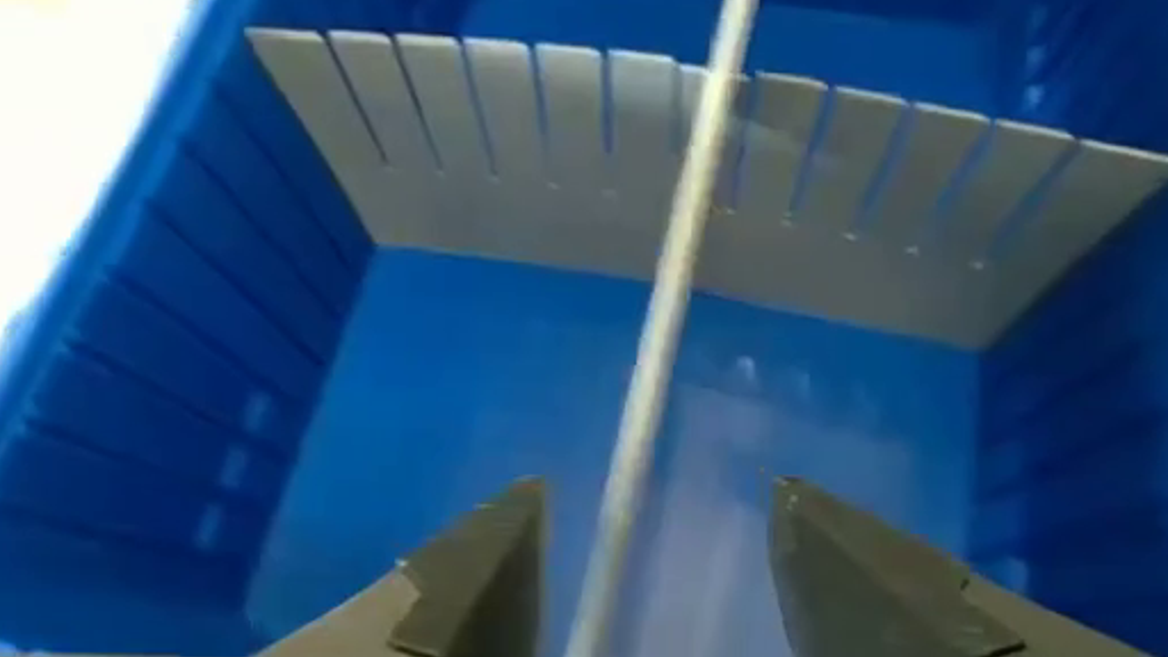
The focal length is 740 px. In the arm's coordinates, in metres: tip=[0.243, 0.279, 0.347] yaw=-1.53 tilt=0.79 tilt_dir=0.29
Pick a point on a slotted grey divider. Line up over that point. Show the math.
Slotted grey divider: at (909, 213)
Going straight down, the gripper lands at: (749, 645)
Offset right in the image ≈ 0.089 m
Offset up in the image ≈ 0.176 m
Image right, in the arm's axes = (cos(yaw), sin(yaw)) = (cos(-1.53), sin(-1.53)) = (0.041, -0.999)
Image up, in the arm's axes = (-sin(yaw), cos(yaw)) = (0.999, 0.041)
Move = offset right × image right + offset up × image up = 0.089 × (0.041, -0.999) + 0.176 × (0.999, 0.041) = (0.179, -0.082) m
Target = tip + move = (0.243, 0.279) + (0.179, -0.082) = (0.422, 0.197) m
Length of the move = √(0.179² + (-0.082)²) = 0.197 m
Lined up before the move (within 0.02 m)? 0.197 ≥ 0.02, so no
